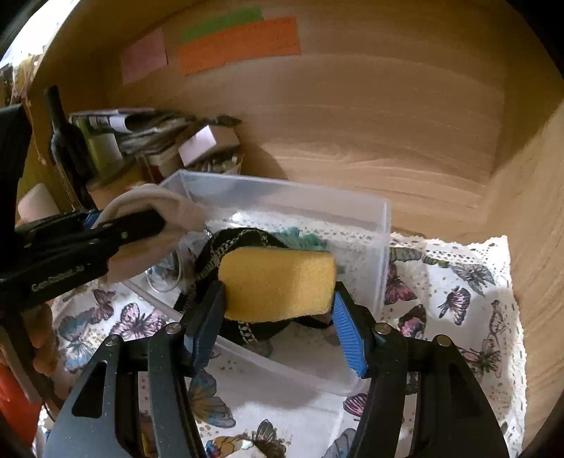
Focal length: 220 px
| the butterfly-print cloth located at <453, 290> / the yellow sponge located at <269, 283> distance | 19.8 cm |
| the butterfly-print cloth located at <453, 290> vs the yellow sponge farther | the butterfly-print cloth |
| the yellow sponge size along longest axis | 5.6 cm |
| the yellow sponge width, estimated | 3.9 cm |
